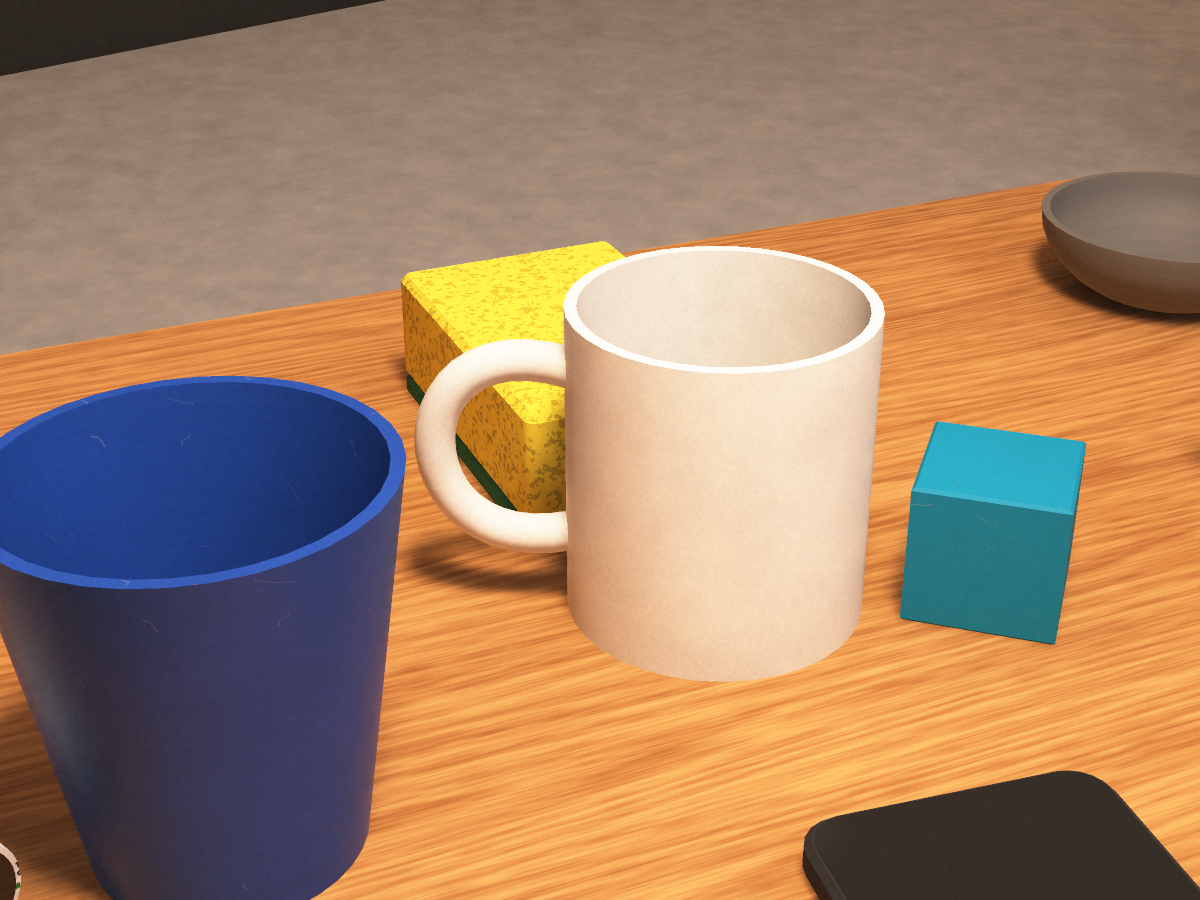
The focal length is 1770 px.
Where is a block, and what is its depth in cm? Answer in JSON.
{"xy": [992, 531], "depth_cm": 42.3}
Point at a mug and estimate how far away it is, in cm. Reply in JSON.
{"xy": [693, 458], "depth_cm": 39.2}
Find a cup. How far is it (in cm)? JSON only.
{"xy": [213, 671], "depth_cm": 30.8}
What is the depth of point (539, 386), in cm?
47.0
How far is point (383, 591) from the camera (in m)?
0.333
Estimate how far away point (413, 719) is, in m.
0.406
